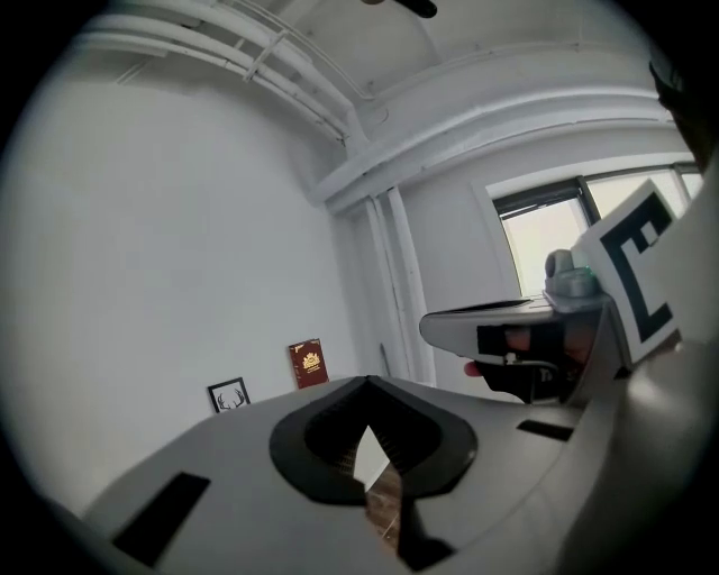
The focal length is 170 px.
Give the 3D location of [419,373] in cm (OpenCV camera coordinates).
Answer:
(40.0, 57.5, 106.4)

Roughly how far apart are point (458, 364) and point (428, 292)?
0.553m

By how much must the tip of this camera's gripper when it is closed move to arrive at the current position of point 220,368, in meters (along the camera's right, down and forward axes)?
(-0.586, 0.272, 0.432)

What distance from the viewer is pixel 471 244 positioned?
1022mm

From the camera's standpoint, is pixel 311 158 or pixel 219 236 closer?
pixel 219 236

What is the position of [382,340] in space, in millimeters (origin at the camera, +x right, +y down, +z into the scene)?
(185, 447, 1443)

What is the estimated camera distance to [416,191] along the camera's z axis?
3.968 ft

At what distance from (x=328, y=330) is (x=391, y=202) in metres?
0.987

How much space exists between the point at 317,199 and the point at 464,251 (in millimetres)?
1117

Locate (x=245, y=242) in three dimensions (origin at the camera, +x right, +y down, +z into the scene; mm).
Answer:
(-584, -243, 741)

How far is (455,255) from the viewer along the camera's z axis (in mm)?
1082

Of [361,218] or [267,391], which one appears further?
[361,218]

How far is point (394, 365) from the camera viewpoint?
138.5 cm

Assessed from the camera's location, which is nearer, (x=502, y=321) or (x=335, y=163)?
(x=502, y=321)

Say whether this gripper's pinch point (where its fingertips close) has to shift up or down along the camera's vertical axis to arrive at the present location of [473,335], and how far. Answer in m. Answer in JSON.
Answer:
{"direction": "up", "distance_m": 0.025}

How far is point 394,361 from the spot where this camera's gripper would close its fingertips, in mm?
1419

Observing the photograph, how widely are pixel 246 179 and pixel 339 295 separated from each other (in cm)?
96.8

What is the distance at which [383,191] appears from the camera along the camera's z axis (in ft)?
3.745

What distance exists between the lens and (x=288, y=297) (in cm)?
88.5

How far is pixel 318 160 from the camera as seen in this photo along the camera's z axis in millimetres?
1349

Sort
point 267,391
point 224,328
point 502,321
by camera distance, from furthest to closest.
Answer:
point 267,391 > point 224,328 > point 502,321

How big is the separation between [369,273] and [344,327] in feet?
1.802

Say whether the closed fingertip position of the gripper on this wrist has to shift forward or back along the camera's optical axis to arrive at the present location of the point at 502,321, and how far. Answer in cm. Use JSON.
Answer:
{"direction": "back", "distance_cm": 3.0}

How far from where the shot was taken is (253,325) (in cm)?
70.4

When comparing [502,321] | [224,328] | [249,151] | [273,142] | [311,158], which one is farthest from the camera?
[311,158]

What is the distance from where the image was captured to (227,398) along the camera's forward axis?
51.4cm

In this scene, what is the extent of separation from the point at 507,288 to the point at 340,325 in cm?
114.7
